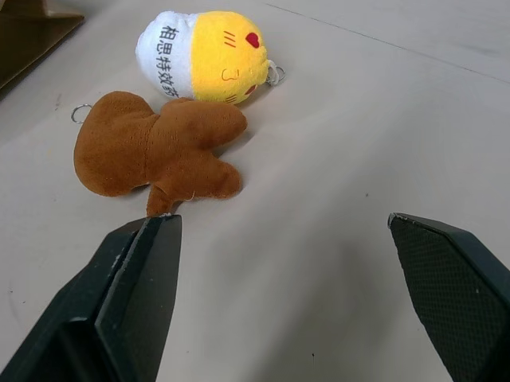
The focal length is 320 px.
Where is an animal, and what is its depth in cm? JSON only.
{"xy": [159, 155], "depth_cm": 18.2}
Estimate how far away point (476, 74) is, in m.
0.24
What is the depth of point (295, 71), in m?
0.24
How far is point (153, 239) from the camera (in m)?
0.07
